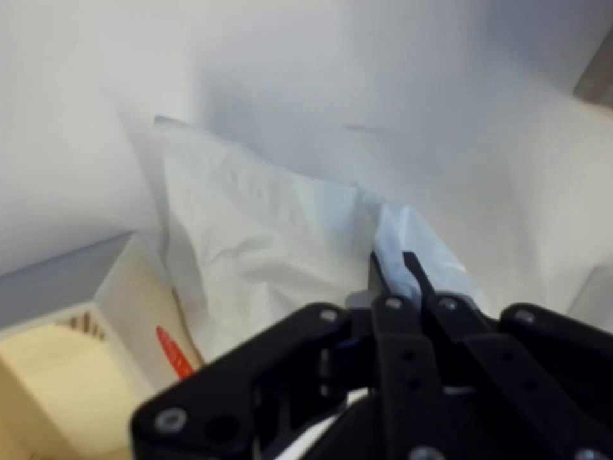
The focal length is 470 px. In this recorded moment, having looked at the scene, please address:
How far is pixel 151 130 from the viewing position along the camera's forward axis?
20.6 cm

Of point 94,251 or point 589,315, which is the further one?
point 589,315

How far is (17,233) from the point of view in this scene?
223 mm

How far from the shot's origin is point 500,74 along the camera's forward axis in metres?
0.20

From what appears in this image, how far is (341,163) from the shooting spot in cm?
21.8

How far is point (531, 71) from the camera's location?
206mm

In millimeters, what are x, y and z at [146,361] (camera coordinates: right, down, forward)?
(-65, 53, 190)

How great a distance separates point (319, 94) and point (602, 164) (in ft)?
0.47

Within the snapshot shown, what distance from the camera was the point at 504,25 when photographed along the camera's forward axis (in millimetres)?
197

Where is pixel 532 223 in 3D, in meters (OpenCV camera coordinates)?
(0.115, -0.003, 0.239)

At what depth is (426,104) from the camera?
0.21m

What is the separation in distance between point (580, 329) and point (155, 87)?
6.96 inches

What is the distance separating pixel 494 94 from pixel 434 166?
0.04 m

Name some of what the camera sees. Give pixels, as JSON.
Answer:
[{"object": "white napkin", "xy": [259, 236]}]

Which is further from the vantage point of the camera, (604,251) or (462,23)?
(604,251)

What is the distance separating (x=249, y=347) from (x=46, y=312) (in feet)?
0.34

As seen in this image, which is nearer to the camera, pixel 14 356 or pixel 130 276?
pixel 130 276

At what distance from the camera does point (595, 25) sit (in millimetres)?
200
